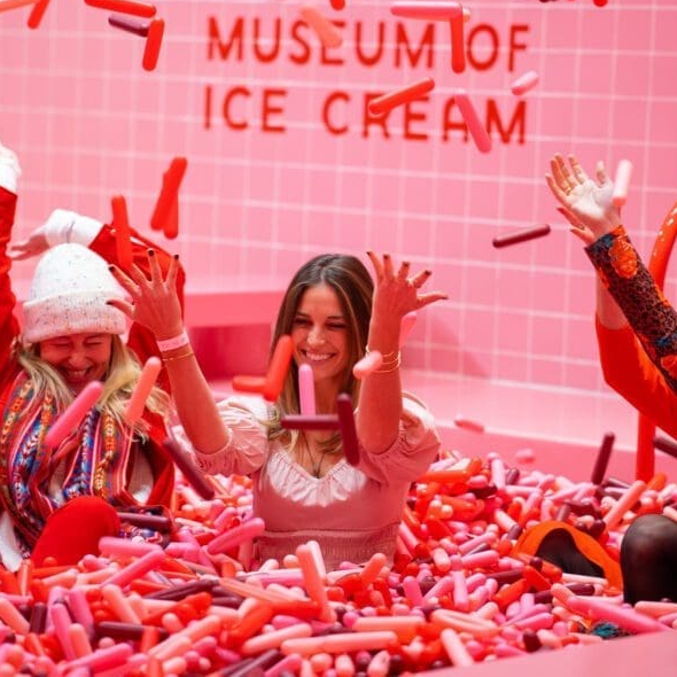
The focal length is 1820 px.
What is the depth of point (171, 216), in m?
5.44
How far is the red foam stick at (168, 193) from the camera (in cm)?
516.4
